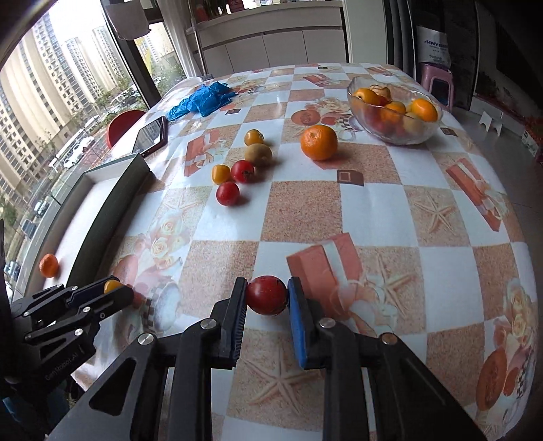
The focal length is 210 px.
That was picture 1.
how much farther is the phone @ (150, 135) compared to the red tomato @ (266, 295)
roughly 9.1 inches
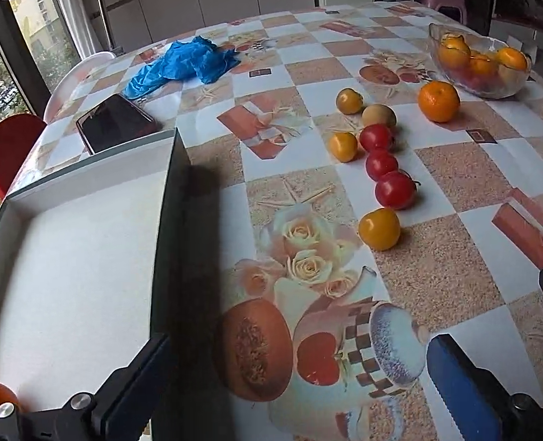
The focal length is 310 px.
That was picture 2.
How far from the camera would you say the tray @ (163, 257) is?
roughly 6.2 inches
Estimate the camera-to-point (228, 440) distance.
roughly 4.6 inches
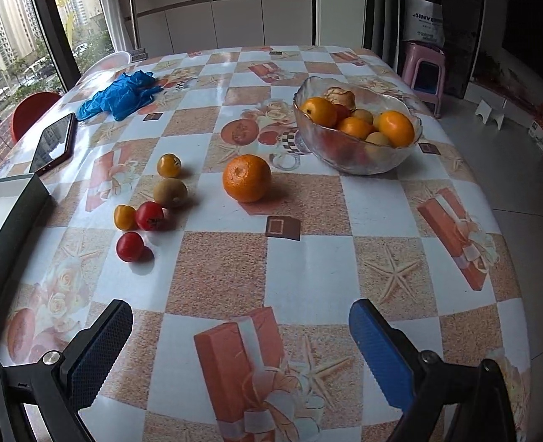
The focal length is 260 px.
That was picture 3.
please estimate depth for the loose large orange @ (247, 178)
roughly 7.3 inches
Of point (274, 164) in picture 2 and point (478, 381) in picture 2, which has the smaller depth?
point (478, 381) in picture 2
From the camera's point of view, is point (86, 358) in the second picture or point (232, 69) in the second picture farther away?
point (232, 69) in the second picture
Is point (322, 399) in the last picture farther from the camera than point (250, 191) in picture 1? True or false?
false
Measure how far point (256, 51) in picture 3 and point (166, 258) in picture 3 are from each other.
roughly 19.5 inches
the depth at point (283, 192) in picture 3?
roughly 8.5 inches
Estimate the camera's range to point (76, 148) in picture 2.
roughly 12.5 inches
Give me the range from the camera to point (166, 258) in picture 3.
roughly 6.9 inches
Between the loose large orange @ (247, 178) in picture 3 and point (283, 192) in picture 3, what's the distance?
roughly 1.6 inches
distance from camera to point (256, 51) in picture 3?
roughly 18.5 inches
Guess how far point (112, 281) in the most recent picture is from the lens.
roughly 6.4 inches
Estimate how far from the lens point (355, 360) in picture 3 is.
roughly 5.3 inches
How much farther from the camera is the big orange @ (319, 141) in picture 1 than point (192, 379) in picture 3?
2.1 inches
